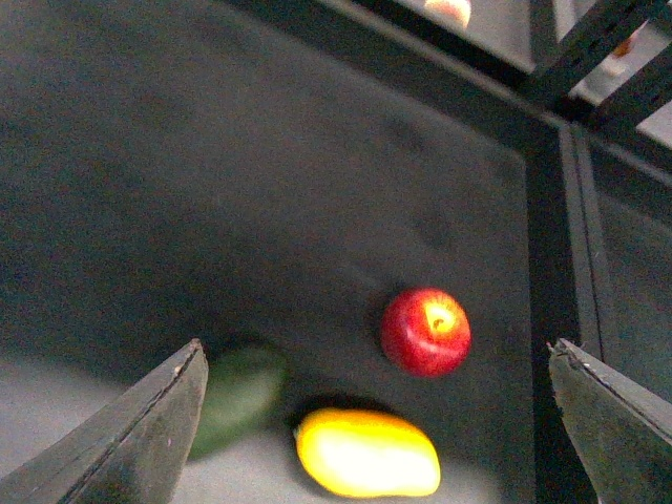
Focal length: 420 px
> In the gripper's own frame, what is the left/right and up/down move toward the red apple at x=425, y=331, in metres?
Move the gripper 0.073 metres to the right and 0.180 metres down.
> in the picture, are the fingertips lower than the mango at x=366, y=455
No.
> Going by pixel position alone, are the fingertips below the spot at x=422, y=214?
Yes.
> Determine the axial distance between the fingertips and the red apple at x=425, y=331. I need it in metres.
Roughly 0.222 metres.
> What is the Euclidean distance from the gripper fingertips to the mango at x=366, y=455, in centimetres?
The mango at x=366, y=455 is 25.9 centimetres away.
